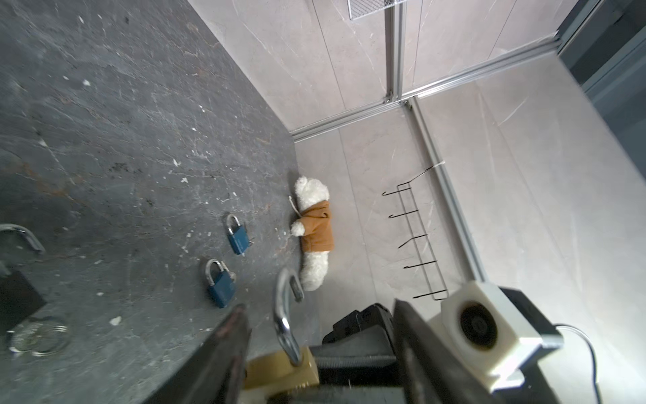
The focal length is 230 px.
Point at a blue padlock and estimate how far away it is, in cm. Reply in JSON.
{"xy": [220, 287], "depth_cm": 31.6}
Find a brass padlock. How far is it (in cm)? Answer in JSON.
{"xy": [283, 371], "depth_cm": 9.2}
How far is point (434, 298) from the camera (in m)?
0.66
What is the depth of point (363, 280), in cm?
73.5
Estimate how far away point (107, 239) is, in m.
0.21
